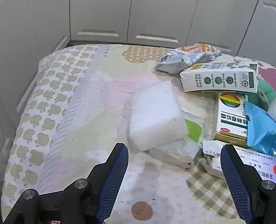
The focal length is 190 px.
In this image, the depth of the carton at (x=219, y=81) is roughly 0.252m.
The estimated distance from the blue plastic bag at (x=265, y=134) to the quilted table at (x=79, y=123) is 0.242m.
Of the white foam block at (x=156, y=116) and pixel (x=257, y=18), the camera is closer to the white foam block at (x=156, y=116).
From the lens, the quilted table at (x=79, y=123) is about 0.246m away.
Along the camera's viewing axis, the rainbow box at (x=230, y=118) is 0.230m out.
